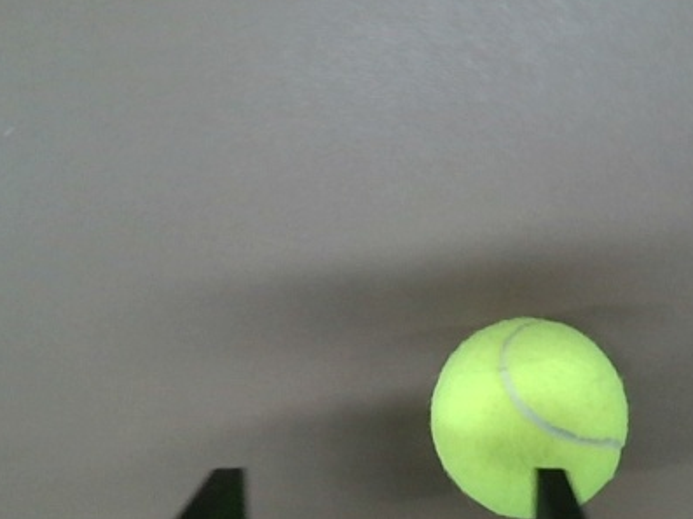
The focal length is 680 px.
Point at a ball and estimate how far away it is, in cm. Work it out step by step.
Position in the image: (529, 416)
Endpoints: (430, 419), (627, 419)
Span in the image = 627 - 430 = 197 px
True span ≈ 5.7 cm
Distance = focal length * true span / span in the image = 680 * 5.7 / 197 = 19.7 cm
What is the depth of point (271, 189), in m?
0.24
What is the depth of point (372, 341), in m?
0.25
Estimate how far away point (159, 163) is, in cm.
24.4
